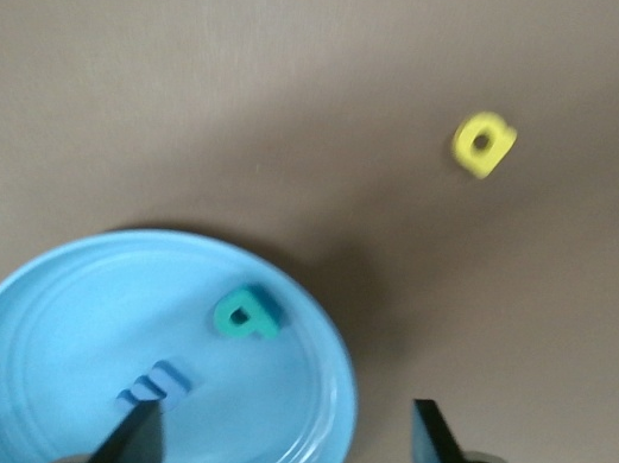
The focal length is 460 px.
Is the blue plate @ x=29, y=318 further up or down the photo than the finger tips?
up
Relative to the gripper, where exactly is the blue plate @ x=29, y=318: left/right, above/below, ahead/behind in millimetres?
left 132; up 17; forward 63
